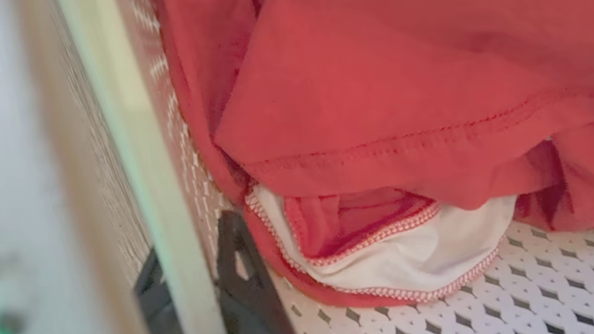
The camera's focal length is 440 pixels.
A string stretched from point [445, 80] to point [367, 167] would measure 35 millimeters.
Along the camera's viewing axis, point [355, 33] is 130 millimeters out.
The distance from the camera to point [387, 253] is 158 millimeters.
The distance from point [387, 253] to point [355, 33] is 76 millimeters.
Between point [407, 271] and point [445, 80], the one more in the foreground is point [445, 80].
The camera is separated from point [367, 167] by 146 millimeters.
